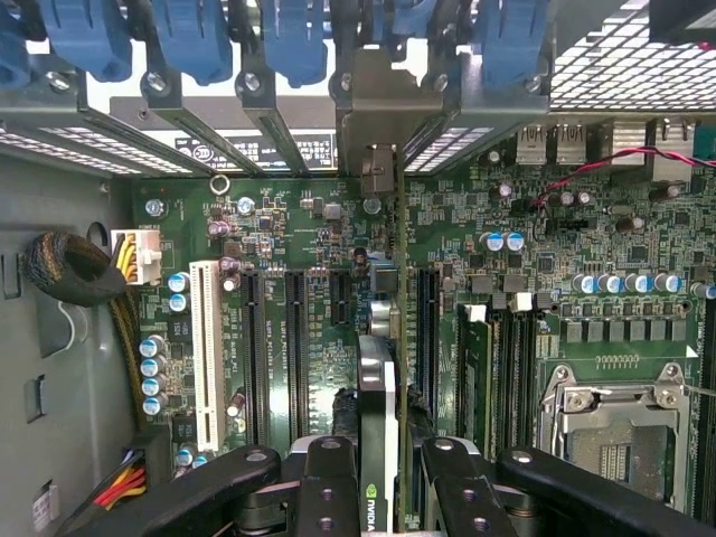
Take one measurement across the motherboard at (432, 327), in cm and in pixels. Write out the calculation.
Actual span: about 27.3 cm
Edge pixels: (141, 315), (703, 340)
Span in the image = sqrt((703 - 141)^2 + (340 - 315)^2) = 563 px
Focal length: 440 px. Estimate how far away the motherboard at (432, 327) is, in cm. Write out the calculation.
Depth = focal length * actual span / span in the image = 440 * 27.3 / 563 = 21.3 cm
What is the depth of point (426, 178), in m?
0.206
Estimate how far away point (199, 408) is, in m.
0.198
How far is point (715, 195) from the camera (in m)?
0.211
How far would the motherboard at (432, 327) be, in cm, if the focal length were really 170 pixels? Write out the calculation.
Depth = focal length * actual span / span in the image = 170 * 27.3 / 563 = 8.2 cm
